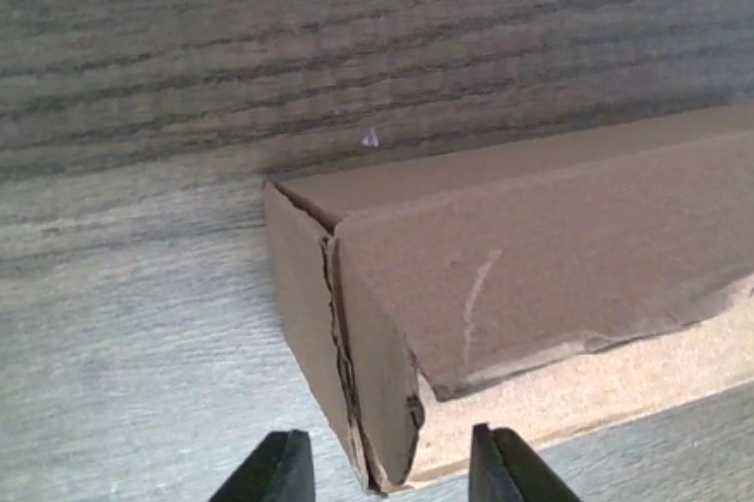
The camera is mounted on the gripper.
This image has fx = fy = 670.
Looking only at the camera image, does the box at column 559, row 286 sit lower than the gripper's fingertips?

no

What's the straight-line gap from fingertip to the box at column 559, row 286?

4.0 centimeters

